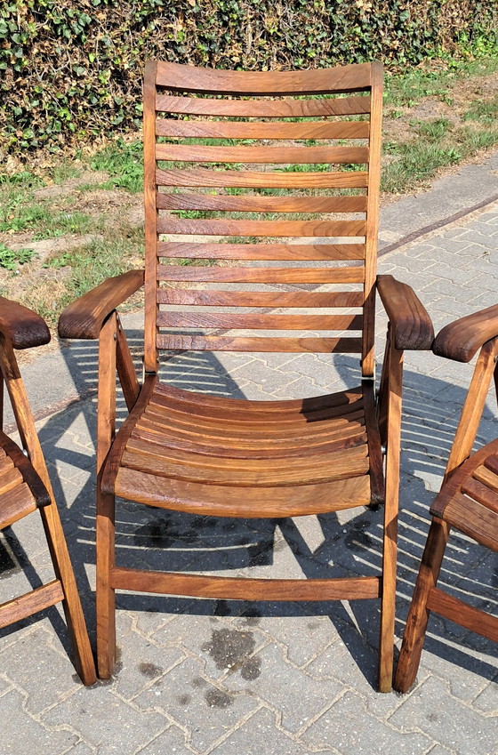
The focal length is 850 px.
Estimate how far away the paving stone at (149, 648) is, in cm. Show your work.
Endpoints: (133, 611), (133, 699)
True span ≈ 25.5 cm
Apparent span = 699 − 611 = 88 px
Distance = focal length × true span ÷ apparent span = 850 × 25.5 ÷ 88 = 246.3 cm
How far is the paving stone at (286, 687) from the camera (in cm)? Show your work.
Endpoints: (218, 634), (334, 701)
True span ≈ 37.7 cm
Apparent span = √((334 − 218)² + (701 − 634)²) = 134 px
Distance = focal length × true span ÷ apparent span = 850 × 37.7 ÷ 134 = 239.1 cm
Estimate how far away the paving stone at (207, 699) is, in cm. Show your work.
Endpoints: (140, 700), (257, 700)
True span ≈ 32.3 cm
Apparent span = 257 − 140 = 117 px
Distance = focal length × true span ÷ apparent span = 850 × 32.3 ÷ 117 = 234.7 cm
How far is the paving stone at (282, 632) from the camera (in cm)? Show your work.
Endpoints: (234, 623), (337, 639)
True span ≈ 31.5 cm
Apparent span = √((337 − 234)² + (639 − 623)²) = 104 px
Distance = focal length × true span ÷ apparent span = 850 × 31.5 ÷ 104 = 257.5 cm
